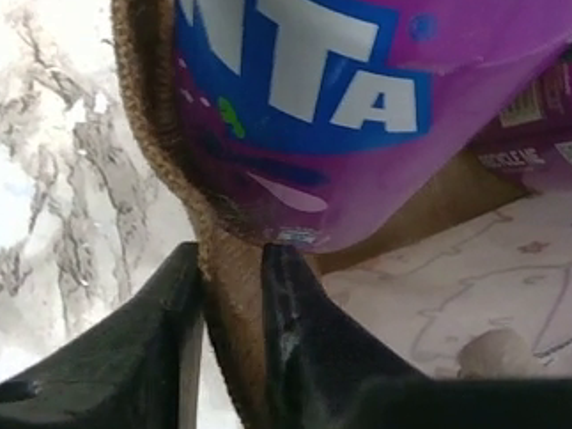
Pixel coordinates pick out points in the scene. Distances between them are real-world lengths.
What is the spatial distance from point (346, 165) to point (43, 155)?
188 mm

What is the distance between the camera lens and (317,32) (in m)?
0.089

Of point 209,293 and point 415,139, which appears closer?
point 415,139

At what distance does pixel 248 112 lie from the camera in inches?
4.39

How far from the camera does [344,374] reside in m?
0.082

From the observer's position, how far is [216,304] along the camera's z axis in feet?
0.470

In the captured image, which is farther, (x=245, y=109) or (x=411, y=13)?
(x=245, y=109)

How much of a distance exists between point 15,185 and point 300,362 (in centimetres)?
21.4

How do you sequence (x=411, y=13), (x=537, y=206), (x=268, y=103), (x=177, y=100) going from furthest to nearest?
(x=537, y=206) → (x=177, y=100) → (x=268, y=103) → (x=411, y=13)

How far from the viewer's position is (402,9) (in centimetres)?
8.3

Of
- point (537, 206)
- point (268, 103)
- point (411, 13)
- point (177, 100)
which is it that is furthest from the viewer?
point (537, 206)

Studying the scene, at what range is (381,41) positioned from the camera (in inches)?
3.45

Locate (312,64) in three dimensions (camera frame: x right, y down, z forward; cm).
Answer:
(0.4, -2.0, 9.4)

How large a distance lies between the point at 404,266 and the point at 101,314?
11.9cm

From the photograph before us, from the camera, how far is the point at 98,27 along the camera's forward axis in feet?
0.889

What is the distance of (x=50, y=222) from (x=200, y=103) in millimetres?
171

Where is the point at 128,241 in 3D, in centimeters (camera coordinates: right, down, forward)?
(-6.2, 1.1, 27.5)

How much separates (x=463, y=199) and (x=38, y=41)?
180 millimetres

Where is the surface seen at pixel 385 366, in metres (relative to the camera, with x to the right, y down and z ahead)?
(0.012, 0.018, 0.085)

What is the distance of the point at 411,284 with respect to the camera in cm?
24.5

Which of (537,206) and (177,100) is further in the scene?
(537,206)

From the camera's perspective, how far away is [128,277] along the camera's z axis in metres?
0.275

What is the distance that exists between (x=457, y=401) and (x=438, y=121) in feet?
0.241
